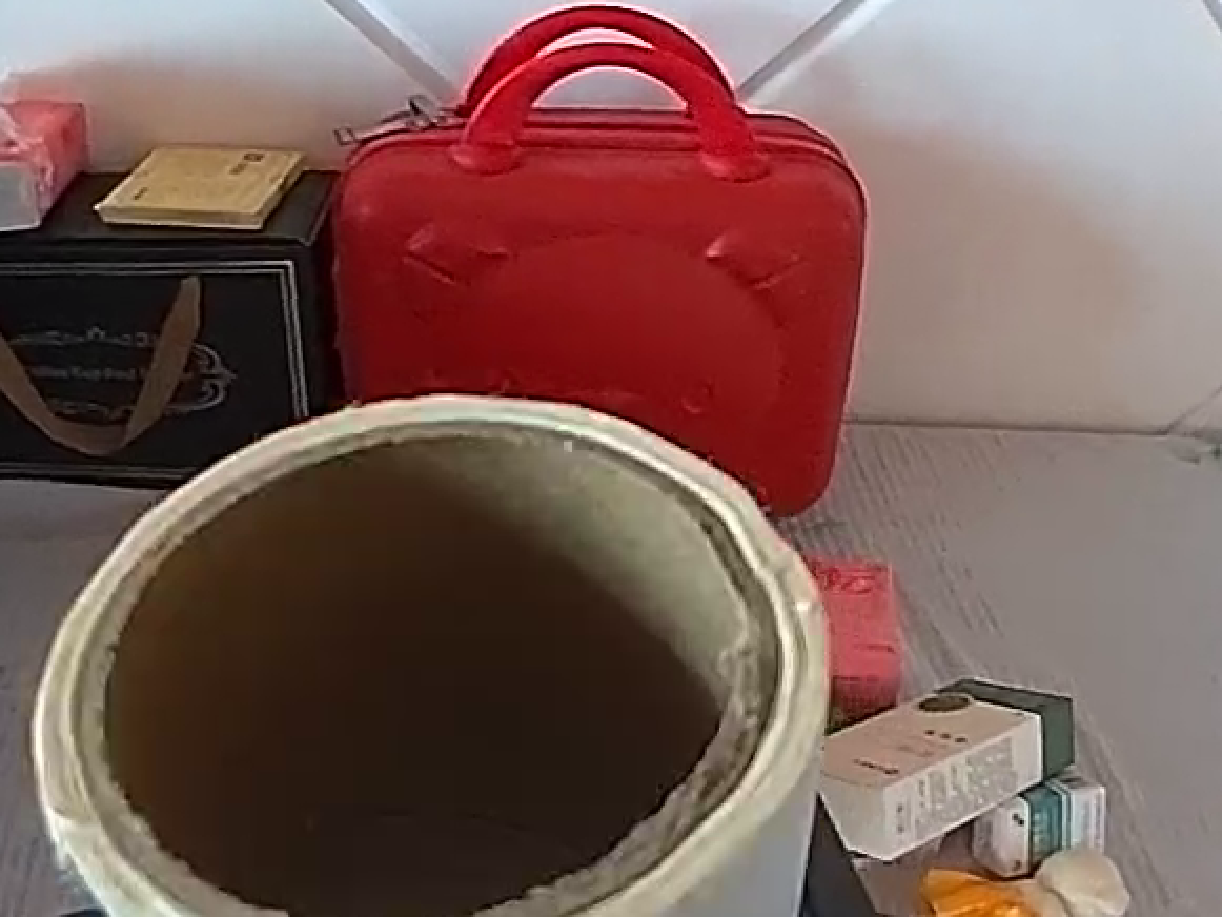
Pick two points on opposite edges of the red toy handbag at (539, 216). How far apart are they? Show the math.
True size ≈ 29.3 cm
Endpoints: (347, 165), (857, 302)
Size in pixels = √((857 − 347)² + (302 − 165)²) = 528 px
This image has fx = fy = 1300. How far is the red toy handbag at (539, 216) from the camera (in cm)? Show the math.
Distance from the camera = focal length × true size ÷ size in pixels = 1300 × 29.3 ÷ 528 = 72.1 cm
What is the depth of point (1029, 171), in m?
0.800
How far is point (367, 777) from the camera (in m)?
0.109
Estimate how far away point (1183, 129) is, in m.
0.768
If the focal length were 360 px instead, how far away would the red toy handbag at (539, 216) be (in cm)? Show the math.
Distance from the camera = focal length × true size ÷ size in pixels = 360 × 29.3 ÷ 528 = 20.0 cm
